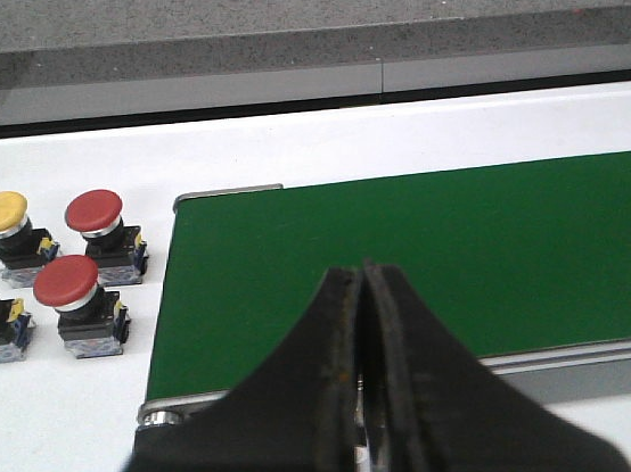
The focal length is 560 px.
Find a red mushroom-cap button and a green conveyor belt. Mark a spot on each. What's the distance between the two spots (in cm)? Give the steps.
Red mushroom-cap button: pixel (92, 210), depth ≈ 39.3 cm
Green conveyor belt: pixel (543, 254), depth ≈ 35.8 cm
Difference across the image ≈ 30.5 cm
Depth difference = 39.3 - 35.8 = 3.5 cm
Distance = √(difference across the image² + depth difference²) = √(30.5² + 3.5²) = 30.7 cm
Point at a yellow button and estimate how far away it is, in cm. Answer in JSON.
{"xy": [9, 205], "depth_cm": 39.9}
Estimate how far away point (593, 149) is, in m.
0.53
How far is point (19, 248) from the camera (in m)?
0.41
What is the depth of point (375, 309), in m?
0.10
